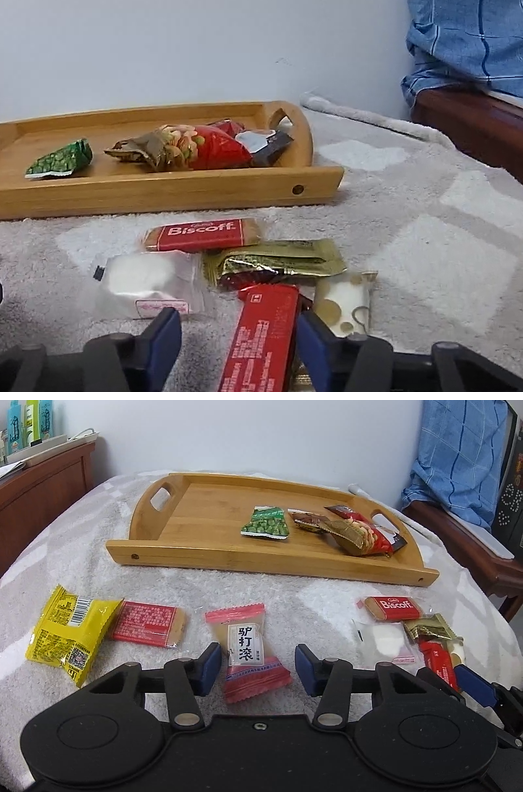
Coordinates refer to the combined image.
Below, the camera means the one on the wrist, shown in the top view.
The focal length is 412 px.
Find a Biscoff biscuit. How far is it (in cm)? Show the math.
Position in the image: (203, 233)
Endpoints: (142, 242), (259, 230)
Size in the image = √((259 − 142)² + (242 − 230)²) = 118 px
True size ≈ 6.7 cm
Depth = focal length × true size / size in the image = 412 × 6.7 / 118 = 23.4 cm
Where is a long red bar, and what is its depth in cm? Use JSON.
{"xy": [262, 352], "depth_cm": 13.5}
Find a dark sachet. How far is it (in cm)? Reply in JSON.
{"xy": [264, 143], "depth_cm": 32.6}
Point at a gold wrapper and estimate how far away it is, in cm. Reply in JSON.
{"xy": [275, 264], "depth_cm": 21.1}
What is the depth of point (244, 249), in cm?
22.0
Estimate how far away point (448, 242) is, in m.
0.247
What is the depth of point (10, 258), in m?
0.236
